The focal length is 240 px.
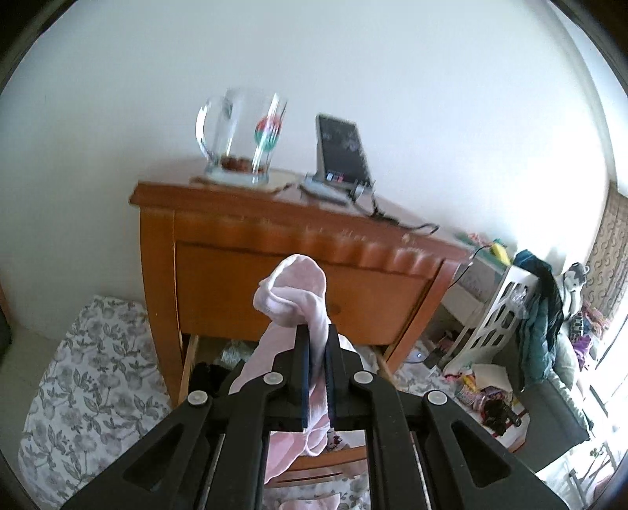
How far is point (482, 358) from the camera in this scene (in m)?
0.80

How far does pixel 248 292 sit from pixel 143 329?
1.704 feet

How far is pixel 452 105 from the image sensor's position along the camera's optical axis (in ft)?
1.82

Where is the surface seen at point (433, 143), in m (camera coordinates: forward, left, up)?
(0.615, -0.381, 0.398)

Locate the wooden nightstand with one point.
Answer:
(275, 236)

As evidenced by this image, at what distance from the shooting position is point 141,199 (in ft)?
0.64

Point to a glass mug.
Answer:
(241, 141)

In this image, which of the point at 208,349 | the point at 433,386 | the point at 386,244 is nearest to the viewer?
the point at 386,244

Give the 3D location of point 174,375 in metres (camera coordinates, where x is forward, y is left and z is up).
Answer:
(0.344, 0.244, -0.186)

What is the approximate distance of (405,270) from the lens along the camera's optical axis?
0.34 m

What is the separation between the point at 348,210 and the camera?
0.886 feet

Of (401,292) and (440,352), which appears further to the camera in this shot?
(440,352)

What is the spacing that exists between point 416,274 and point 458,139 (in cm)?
61.9

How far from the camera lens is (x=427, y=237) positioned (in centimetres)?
29.4

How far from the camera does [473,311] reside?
71.7cm

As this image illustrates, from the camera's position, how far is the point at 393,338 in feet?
1.37

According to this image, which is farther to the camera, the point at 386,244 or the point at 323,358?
the point at 386,244

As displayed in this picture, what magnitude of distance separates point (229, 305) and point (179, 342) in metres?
0.11

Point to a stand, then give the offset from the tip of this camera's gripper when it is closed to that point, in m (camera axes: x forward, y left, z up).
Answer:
(325, 191), offset (0.177, -0.017, 0.139)

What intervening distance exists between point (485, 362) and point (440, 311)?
1.133ft
